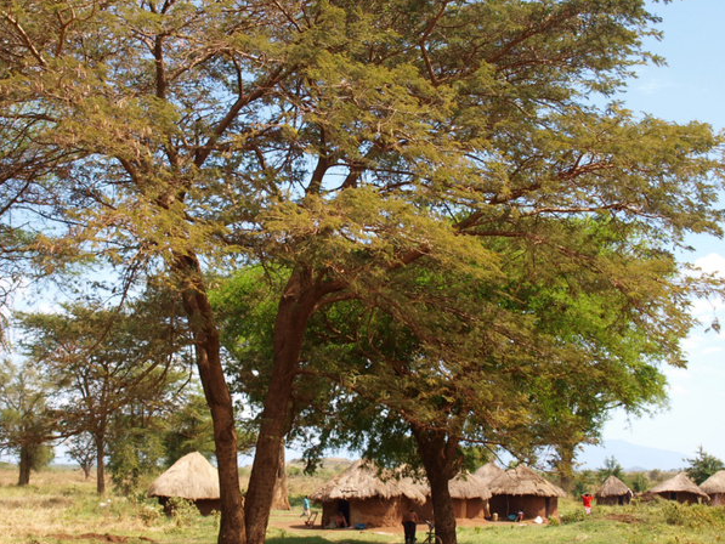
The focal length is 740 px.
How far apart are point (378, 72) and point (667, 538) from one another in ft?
51.5

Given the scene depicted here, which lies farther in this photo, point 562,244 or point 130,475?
point 130,475

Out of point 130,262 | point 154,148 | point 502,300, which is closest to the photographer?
point 130,262

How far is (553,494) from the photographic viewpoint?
35.8 metres

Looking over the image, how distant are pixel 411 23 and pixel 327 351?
5536 millimetres

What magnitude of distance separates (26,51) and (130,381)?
4.97 metres

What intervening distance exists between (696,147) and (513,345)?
3.70 m

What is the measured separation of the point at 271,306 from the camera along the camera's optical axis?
16.4m

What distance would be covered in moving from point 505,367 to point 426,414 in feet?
6.52

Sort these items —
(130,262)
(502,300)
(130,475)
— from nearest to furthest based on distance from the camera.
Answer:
(130,262) < (502,300) < (130,475)

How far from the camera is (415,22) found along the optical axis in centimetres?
1207

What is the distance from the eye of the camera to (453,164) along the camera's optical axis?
973cm

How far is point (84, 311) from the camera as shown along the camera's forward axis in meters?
11.0

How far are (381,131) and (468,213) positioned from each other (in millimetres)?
2623

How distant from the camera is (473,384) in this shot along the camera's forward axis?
10.4 meters

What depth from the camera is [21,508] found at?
26.8 meters

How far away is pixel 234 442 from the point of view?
11.5 meters

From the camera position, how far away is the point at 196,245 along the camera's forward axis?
8498mm

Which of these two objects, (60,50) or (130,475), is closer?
(60,50)

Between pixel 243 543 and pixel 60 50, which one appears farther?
pixel 243 543

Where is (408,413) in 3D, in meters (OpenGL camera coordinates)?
(0.67, -2.08, -10.87)

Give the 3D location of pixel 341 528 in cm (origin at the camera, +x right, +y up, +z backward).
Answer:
(-77, -961, -2738)

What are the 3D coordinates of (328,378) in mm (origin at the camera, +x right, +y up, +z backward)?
(-558, -1740, -12063)
